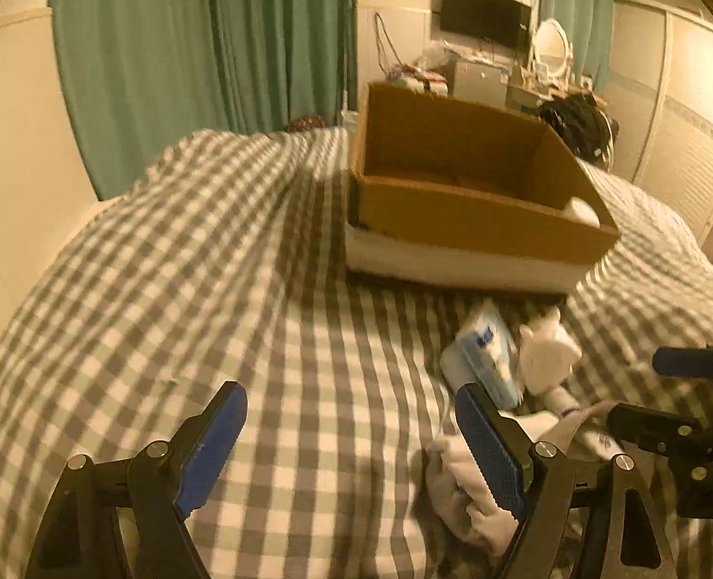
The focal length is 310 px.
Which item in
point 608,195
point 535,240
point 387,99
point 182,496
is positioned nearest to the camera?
point 182,496

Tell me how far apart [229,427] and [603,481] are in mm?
119

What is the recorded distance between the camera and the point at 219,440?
3.26 inches

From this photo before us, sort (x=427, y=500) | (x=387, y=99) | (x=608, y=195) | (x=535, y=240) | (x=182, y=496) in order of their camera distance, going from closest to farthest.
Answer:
(x=182, y=496) → (x=427, y=500) → (x=535, y=240) → (x=387, y=99) → (x=608, y=195)

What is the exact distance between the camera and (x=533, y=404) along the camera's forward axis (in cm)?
20.0

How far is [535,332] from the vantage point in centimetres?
20.1

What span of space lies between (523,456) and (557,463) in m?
0.010

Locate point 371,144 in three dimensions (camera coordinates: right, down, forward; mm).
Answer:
(17, -171, 340)

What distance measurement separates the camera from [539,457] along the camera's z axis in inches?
2.50

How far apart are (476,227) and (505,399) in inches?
4.68

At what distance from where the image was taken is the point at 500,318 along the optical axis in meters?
0.231

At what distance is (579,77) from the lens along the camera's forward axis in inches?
49.78

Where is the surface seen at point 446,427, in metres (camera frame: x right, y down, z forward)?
(0.056, 0.085, 0.173)

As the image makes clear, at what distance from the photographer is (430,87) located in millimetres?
1227

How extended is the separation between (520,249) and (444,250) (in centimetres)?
5.8

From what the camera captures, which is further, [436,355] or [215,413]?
[436,355]

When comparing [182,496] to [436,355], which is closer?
[182,496]

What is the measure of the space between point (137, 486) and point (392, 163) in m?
0.375

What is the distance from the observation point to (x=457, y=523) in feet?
0.391

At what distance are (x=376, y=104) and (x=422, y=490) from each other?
1.152 feet

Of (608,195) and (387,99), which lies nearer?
(387,99)

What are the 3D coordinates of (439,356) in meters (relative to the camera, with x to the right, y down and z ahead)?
(0.058, 0.047, 0.211)

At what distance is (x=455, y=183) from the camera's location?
0.346 meters
